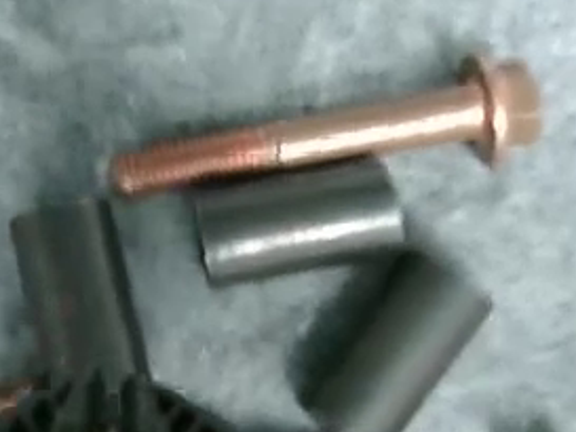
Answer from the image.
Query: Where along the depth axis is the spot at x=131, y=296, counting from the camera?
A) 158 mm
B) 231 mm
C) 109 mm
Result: A) 158 mm
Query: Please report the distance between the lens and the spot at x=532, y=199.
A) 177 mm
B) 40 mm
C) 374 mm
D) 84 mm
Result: A) 177 mm
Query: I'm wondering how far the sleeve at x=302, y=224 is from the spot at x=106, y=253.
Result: 33 mm
